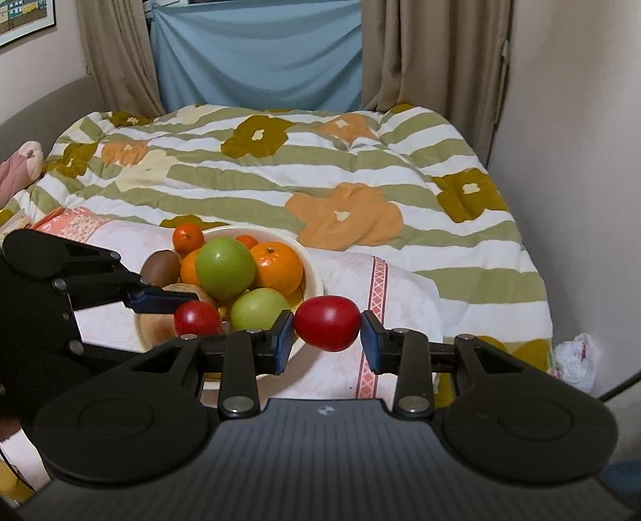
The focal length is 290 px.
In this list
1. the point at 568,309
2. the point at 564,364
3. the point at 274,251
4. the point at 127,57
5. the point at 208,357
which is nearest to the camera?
the point at 208,357

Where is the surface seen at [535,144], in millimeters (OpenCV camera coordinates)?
(741, -358, 811)

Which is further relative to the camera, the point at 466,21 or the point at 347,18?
the point at 347,18

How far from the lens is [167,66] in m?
1.288

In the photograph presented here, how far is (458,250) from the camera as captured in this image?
0.580 metres

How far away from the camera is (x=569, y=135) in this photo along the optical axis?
60.1 centimetres

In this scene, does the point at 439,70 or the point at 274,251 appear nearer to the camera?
the point at 274,251

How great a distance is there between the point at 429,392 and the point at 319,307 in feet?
0.263

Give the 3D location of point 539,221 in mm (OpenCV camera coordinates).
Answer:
(717, -81, 801)

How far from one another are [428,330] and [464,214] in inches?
20.62

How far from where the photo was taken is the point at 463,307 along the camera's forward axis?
494 millimetres

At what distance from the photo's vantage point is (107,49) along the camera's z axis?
1.032 meters

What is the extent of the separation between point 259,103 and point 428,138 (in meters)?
0.933

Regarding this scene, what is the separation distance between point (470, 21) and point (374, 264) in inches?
46.59

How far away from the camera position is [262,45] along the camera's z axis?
1.212 m

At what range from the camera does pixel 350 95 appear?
1.354 metres

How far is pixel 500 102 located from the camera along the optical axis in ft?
3.333

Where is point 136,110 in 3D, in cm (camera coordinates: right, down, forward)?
(-106.9, -77.4, 133.5)

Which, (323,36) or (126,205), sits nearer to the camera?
(126,205)

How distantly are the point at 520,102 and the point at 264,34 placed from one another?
1191mm

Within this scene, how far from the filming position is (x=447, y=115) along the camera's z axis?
3.840 feet

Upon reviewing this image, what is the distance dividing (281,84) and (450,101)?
82.3 cm

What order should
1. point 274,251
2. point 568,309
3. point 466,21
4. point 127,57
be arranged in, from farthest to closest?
point 127,57 → point 466,21 → point 568,309 → point 274,251
